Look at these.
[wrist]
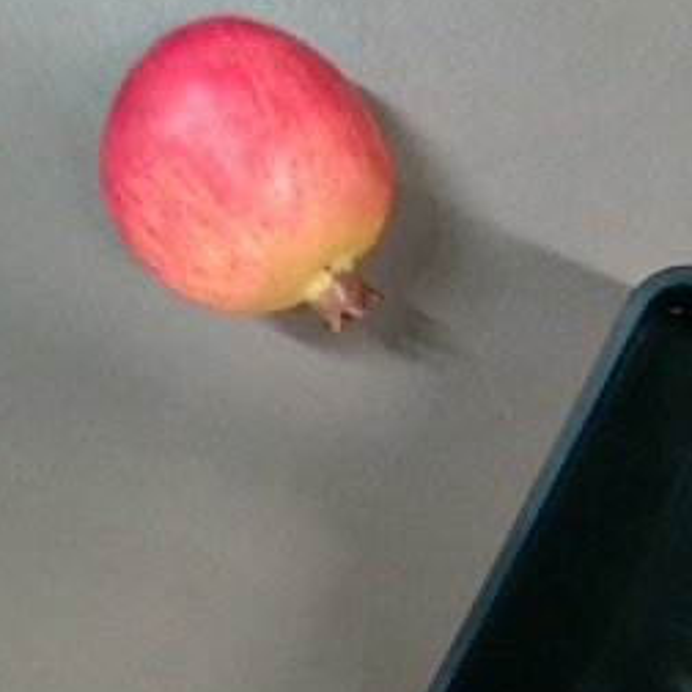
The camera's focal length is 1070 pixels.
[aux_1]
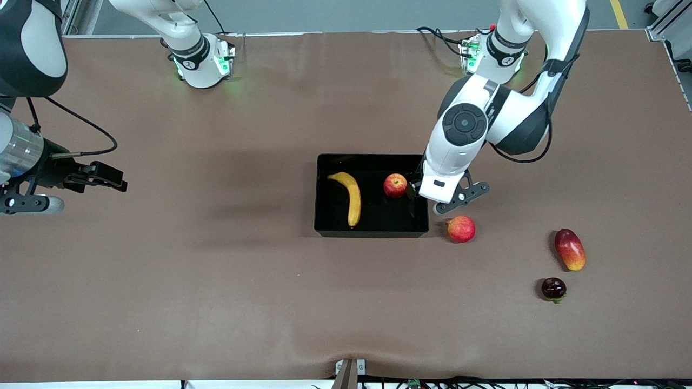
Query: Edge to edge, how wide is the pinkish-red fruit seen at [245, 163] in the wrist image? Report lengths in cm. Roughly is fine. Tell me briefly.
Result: Probably around 8 centimeters.
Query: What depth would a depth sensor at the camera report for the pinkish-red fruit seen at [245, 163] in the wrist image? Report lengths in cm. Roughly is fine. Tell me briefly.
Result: It's roughly 26 centimeters from the lens.
